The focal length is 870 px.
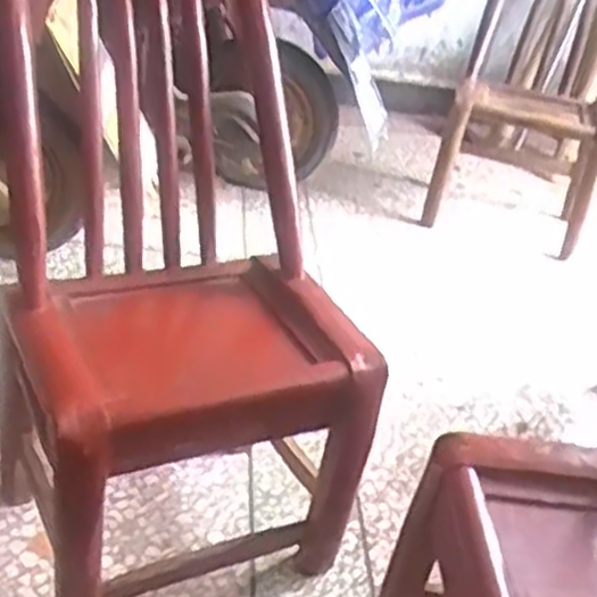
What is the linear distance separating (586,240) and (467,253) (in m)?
0.256

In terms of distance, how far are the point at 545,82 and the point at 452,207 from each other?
39.8cm

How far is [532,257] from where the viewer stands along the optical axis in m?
1.993

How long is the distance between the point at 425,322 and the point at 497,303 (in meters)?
0.186

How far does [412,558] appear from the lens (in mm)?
952

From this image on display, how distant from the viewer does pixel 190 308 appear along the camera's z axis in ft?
3.611

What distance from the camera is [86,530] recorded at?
0.872m

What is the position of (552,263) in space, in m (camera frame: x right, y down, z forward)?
(0.563, -0.078, 1.970)

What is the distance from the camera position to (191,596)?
105.3 cm

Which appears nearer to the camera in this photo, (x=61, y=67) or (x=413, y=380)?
(x=61, y=67)

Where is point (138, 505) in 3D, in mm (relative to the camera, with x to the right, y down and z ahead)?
(-216, 279, 1165)

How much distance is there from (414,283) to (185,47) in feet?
3.127

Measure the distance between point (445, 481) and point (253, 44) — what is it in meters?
0.577

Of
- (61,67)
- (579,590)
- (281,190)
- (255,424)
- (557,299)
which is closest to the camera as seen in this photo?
(579,590)

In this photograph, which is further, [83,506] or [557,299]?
[557,299]

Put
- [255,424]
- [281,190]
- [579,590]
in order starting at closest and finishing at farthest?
[579,590] < [255,424] < [281,190]

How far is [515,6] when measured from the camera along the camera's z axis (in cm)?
224.6

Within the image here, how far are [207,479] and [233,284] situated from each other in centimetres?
29.7

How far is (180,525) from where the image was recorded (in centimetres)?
114.7

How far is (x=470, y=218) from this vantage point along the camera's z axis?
216.4 centimetres

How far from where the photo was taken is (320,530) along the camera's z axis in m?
1.087

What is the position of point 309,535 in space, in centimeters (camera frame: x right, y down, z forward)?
(1.4, 29.8, 109.8)
